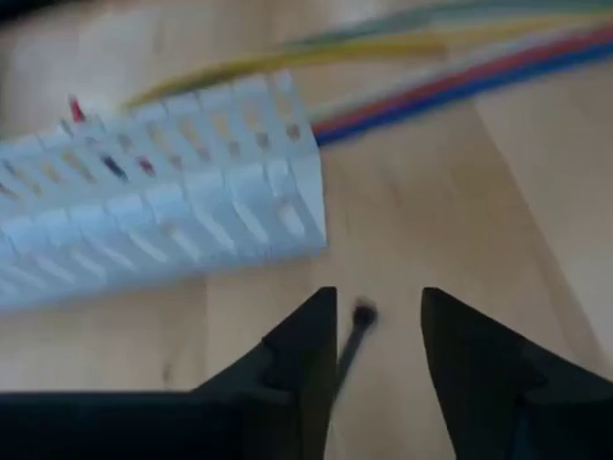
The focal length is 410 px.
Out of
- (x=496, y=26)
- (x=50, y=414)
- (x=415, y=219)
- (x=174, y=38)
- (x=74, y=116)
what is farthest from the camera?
(x=174, y=38)

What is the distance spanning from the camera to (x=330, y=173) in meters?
0.184

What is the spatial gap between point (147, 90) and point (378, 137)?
160 mm

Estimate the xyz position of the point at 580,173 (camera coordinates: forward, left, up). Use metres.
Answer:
(0.146, -0.104, 0.022)

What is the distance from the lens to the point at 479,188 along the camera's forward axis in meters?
0.156

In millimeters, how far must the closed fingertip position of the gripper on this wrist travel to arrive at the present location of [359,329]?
36

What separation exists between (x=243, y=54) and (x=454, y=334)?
0.756 feet

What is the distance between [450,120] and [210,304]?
0.129 metres

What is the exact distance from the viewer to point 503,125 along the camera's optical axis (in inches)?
6.66

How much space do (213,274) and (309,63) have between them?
13.3 centimetres

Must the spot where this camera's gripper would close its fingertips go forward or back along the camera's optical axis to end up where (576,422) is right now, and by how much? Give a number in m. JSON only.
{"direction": "back", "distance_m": 0.064}

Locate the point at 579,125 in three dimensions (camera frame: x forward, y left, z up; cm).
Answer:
(15.8, -11.1, 4.3)

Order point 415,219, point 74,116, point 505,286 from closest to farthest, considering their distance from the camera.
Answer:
1. point 505,286
2. point 415,219
3. point 74,116

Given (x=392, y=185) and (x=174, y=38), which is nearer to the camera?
(x=392, y=185)

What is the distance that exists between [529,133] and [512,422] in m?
0.140

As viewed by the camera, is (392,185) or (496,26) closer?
(392,185)

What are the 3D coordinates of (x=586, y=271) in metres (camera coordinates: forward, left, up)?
(0.127, -0.092, -0.014)

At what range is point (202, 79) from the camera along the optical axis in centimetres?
25.5

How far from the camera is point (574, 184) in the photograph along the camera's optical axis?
145 mm

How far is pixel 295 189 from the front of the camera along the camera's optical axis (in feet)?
0.441

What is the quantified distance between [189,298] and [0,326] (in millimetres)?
92

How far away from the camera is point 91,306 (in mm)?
184

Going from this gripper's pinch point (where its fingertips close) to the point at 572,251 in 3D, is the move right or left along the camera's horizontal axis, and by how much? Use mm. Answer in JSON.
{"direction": "right", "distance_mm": 70}

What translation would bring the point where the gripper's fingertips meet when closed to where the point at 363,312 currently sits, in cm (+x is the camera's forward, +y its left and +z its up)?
(3.7, 0.1, -0.9)

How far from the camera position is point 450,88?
19.0 cm

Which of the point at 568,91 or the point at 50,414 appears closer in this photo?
the point at 50,414

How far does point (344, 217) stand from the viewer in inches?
6.65
